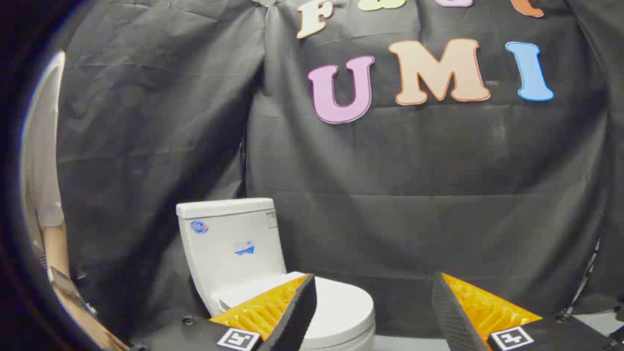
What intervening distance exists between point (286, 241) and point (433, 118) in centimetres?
81.3

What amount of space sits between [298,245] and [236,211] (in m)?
0.397

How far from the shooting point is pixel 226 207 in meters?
0.680

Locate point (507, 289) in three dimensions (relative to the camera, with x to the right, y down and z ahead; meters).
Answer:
(0.629, 0.456, 0.533)

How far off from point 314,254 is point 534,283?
2.835ft

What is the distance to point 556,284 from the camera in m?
0.423

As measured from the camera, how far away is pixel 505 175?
59.0cm

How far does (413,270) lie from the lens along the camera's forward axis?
0.733m

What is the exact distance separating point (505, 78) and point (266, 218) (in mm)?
991

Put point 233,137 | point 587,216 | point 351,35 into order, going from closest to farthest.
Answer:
point 587,216 → point 351,35 → point 233,137

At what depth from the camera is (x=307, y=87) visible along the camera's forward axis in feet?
3.333

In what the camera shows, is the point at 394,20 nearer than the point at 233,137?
Yes

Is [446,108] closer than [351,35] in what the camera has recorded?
Yes

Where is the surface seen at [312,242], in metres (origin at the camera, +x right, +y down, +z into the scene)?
(-0.010, 0.310, 0.960)

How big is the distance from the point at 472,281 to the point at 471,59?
908 millimetres

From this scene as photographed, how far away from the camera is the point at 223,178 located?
1102 millimetres

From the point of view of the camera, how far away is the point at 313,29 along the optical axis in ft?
3.221

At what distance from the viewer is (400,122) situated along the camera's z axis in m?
0.785

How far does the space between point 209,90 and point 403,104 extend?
0.836 meters

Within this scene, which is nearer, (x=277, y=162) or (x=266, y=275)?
(x=266, y=275)

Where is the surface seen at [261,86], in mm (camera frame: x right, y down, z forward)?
(-281, -509, 1146)

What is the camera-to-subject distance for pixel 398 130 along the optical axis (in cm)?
79.0

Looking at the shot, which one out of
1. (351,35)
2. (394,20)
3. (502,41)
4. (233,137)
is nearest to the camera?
(502,41)
